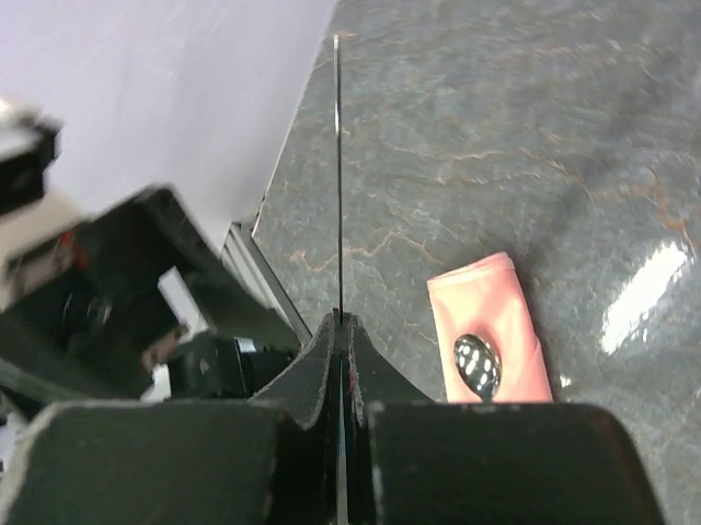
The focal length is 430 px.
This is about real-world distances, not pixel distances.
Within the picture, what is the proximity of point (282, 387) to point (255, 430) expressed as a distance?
0.054 meters

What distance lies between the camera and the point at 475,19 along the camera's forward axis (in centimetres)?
37.1

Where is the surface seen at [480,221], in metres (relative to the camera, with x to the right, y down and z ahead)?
(0.108, -0.034, 0.350)

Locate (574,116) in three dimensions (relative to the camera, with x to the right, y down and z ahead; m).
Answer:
(0.157, -0.103, 0.296)

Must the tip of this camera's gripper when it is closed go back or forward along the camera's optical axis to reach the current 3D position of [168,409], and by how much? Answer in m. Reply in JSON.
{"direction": "back", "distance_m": 0.114}

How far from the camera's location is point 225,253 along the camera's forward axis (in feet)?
2.517

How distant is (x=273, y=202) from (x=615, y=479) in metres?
0.633

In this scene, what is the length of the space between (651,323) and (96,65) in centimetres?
63.6

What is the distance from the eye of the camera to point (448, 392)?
344 mm

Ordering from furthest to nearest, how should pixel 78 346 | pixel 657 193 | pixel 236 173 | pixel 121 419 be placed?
pixel 236 173 → pixel 657 193 → pixel 78 346 → pixel 121 419

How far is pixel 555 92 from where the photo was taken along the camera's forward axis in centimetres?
30.8

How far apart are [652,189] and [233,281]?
0.837 ft

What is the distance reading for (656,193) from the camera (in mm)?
254

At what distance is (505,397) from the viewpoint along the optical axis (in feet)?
1.004

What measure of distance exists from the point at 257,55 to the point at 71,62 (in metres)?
0.236

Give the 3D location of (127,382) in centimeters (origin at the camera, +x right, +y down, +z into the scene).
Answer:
(-12.3, 6.6, 23.6)

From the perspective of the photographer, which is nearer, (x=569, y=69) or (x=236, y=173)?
(x=569, y=69)

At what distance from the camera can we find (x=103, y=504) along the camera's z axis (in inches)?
1.18

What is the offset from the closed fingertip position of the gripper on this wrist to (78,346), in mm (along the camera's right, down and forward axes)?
(-138, 22, 70)

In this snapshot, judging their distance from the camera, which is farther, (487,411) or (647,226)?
(647,226)

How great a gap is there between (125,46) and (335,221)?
0.349 m

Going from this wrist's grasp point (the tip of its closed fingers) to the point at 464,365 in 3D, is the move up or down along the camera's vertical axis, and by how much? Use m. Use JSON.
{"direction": "down", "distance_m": 0.055}

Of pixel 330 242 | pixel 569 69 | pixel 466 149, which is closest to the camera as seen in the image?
pixel 569 69

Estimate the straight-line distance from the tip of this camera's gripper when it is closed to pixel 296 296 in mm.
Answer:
421

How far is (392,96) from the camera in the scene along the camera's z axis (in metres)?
0.449

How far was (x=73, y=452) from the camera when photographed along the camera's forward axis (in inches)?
1.27

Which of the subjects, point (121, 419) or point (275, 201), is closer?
point (121, 419)
